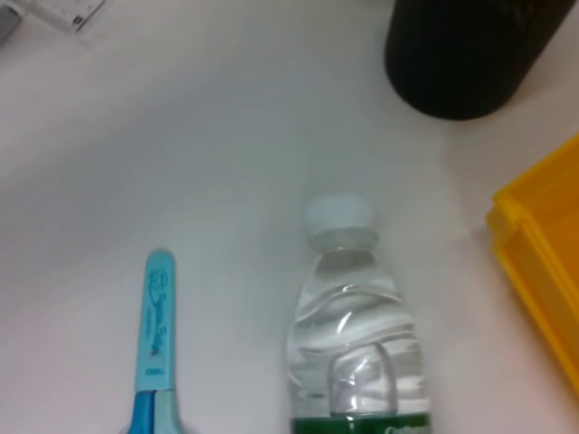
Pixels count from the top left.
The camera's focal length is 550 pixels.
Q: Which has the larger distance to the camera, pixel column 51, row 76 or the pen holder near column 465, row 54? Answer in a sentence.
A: Of pixel column 51, row 76 and the pen holder near column 465, row 54, the camera is farther from pixel column 51, row 76.
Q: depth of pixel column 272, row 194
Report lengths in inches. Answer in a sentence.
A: Along the camera's viewing axis, pixel column 272, row 194 is 11.6 in out.
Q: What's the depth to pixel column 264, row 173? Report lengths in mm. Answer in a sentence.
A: The camera is separated from pixel column 264, row 173 by 299 mm.
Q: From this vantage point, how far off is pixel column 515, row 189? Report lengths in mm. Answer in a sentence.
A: The distance between the lens and pixel column 515, row 189 is 238 mm.
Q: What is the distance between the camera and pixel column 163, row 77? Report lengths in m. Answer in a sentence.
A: Relative to the camera, pixel column 163, row 77 sits at a depth of 0.318 m.
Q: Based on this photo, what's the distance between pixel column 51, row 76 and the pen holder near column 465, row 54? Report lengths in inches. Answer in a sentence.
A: The estimated distance from the pen holder near column 465, row 54 to pixel column 51, row 76 is 9.0 in.
